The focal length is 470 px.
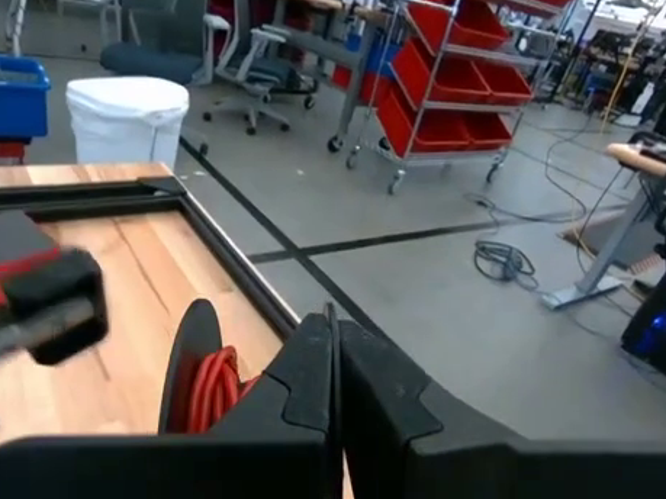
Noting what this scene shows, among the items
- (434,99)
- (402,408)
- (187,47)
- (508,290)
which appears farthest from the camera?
(434,99)

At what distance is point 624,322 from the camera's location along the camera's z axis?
2350 mm

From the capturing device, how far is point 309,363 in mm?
79

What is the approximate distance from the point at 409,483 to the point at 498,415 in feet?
5.592

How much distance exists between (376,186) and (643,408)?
1.859 m

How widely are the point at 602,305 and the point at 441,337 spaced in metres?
1.080

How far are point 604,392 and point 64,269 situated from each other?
2.078 m

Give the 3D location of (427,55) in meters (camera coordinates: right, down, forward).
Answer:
(0.554, -1.157, 2.877)

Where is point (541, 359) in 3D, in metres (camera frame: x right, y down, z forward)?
(0.822, 0.435, 1.935)

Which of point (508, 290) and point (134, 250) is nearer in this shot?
point (134, 250)

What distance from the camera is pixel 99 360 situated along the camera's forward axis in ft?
1.371

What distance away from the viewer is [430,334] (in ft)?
6.198

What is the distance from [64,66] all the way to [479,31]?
10.357 feet

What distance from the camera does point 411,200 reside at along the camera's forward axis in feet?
10.087

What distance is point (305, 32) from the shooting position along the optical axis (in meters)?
3.529

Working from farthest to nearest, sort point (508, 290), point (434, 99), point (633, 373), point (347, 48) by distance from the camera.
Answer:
point (347, 48)
point (434, 99)
point (508, 290)
point (633, 373)

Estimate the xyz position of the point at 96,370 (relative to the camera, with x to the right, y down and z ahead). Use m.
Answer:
(-0.217, 0.111, 0.407)

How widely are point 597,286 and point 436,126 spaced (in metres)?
1.366

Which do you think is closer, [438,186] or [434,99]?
[434,99]

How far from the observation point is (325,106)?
460.6 cm

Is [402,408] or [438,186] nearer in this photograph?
[402,408]

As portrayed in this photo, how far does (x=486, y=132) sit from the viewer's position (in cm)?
350.0

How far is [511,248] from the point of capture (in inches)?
107.27
